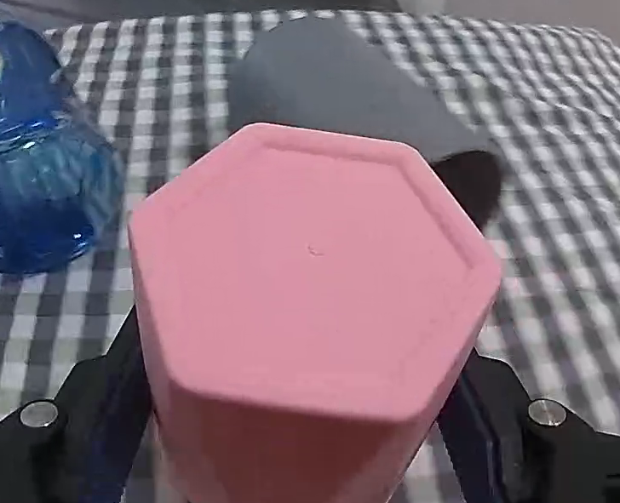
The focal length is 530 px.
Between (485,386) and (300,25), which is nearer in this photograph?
(485,386)

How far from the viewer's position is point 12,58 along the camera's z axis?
0.557 ft

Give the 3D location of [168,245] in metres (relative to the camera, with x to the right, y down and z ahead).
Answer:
(-0.018, -0.001, 0.065)

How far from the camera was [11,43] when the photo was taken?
17.5cm

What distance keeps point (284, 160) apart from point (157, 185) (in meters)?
0.161

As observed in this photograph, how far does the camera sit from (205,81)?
0.905ft

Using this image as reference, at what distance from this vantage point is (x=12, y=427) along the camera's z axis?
71 mm

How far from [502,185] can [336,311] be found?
0.134m

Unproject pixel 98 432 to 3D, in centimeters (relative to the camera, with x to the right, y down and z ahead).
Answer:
(-3.3, 2.9, 7.4)

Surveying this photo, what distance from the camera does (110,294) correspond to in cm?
18.6

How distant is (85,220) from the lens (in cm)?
18.8

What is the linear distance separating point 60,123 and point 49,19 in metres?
1.561

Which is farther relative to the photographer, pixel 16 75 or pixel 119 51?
pixel 119 51

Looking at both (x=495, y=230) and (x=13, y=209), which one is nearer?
(x=13, y=209)

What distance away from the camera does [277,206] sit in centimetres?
7.0

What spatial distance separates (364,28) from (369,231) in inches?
11.71

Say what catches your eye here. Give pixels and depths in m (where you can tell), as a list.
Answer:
- checked tablecloth (606, 192): 0.247 m
- pink hexagonal cup (310, 328): 0.060 m
- blue water bottle (13, 151)

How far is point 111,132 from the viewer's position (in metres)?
0.244
